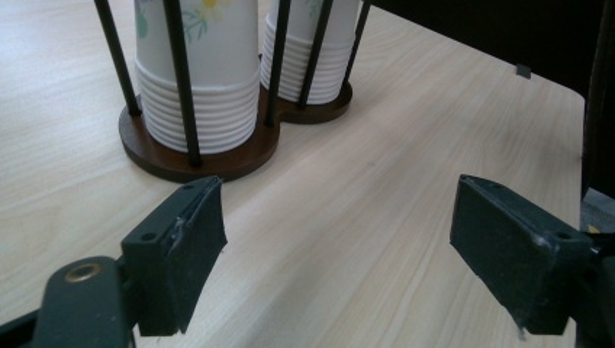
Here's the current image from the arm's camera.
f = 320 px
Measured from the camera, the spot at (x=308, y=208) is 19.9 cm away.
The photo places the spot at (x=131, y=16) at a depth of 34.4 cm.
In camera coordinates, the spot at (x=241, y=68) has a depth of 17.3 cm.
